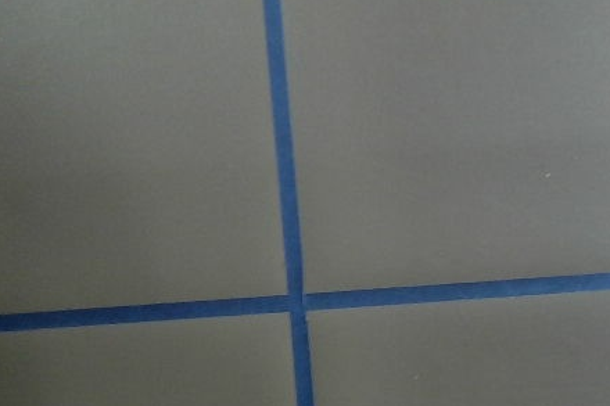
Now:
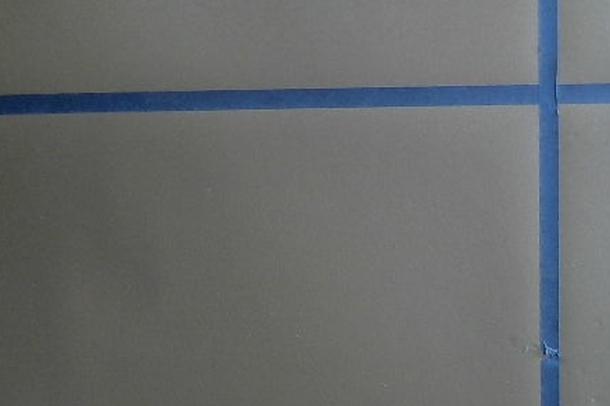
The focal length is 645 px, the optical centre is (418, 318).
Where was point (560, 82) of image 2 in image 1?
[307, 292]
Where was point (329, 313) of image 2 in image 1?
out of view
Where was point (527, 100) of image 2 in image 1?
[278, 309]
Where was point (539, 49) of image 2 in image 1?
[287, 264]
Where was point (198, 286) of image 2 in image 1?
out of view
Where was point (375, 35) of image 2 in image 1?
[137, 260]
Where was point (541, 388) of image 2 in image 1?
out of view
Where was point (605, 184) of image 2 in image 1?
[355, 380]
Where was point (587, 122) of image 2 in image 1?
[334, 326]
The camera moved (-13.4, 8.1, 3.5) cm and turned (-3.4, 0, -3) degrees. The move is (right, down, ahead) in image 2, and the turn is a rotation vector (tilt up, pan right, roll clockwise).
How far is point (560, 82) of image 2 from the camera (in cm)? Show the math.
Match in image 1: (307, 292)
Lens distortion: small
With the camera's turn undone = (307, 292) rotated by (3.4, 0, 3) degrees = (309, 248)
Disparity in x = 309 − 560 = -251 px
Pixels from centre = 309 − 418 = -109 px
Depth = (focal length × move right − pixels from centre × move ahead) / disparity = (645 × (-13.4) − (-109) × 3.5) / (-251) = (-8643 − (-381.5)) / (-251) = -8261.5 / (-251) = 32.9 cm
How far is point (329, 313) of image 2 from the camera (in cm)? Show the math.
Match in image 1: out of view, so can't triangulate
Estimated depth ≈ 33.6 cm
